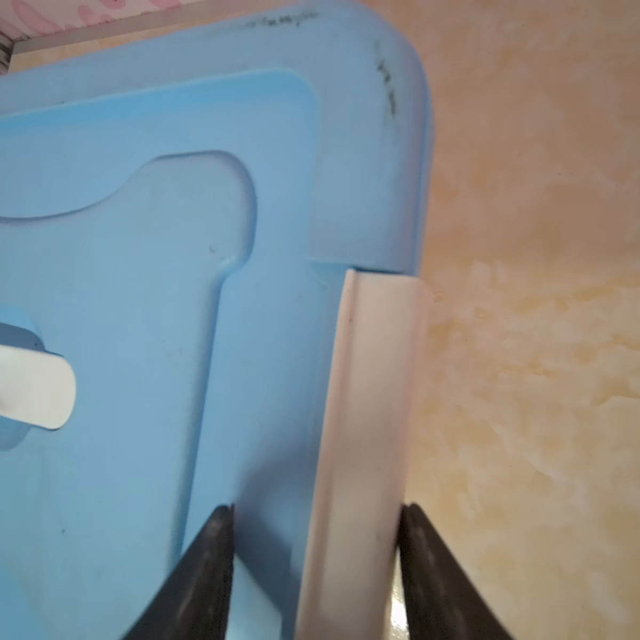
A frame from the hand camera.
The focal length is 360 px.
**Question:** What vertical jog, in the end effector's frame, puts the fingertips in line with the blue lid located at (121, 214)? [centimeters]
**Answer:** 6.2 up

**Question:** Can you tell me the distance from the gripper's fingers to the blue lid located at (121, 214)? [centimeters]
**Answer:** 11.1

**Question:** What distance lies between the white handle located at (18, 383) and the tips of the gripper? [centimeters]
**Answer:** 12.1

